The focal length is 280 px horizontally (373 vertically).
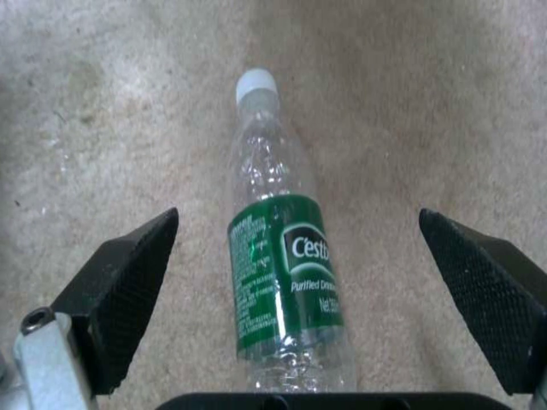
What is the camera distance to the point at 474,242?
91 millimetres

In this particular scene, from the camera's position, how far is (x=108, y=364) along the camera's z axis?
0.252 ft

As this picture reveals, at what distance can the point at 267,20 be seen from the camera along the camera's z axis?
0.883ft

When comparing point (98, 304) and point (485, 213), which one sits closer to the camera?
point (98, 304)

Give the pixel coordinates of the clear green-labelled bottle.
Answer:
(282, 267)

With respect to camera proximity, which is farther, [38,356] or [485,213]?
[485,213]

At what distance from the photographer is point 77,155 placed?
0.24 metres

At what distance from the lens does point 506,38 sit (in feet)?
0.78

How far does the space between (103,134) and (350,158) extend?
212mm

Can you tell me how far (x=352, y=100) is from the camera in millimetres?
238

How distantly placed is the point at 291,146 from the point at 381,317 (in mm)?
106

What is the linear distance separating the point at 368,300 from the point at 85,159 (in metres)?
0.24

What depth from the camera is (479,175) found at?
20.9 centimetres

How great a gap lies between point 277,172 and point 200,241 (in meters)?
0.08

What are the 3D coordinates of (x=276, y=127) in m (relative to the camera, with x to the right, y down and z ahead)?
(0.002, -0.039, 0.186)

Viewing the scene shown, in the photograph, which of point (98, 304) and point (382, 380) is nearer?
point (98, 304)

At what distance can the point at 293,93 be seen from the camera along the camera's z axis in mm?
243

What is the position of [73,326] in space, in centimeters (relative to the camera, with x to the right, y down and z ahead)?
(-5.1, 2.3, 7.1)
